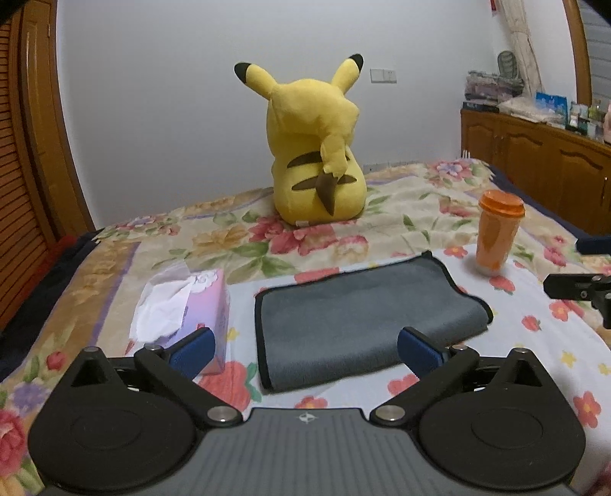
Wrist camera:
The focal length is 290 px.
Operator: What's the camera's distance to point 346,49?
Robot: ~128.2 cm
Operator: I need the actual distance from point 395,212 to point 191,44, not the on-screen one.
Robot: ~144.1 cm
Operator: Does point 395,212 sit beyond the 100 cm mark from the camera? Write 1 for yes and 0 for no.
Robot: 0
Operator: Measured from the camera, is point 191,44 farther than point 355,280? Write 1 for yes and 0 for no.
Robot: 1
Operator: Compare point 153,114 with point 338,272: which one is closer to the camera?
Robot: Point 338,272
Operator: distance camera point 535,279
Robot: ~39.2 cm
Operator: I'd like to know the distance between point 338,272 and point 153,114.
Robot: ~150.3 cm
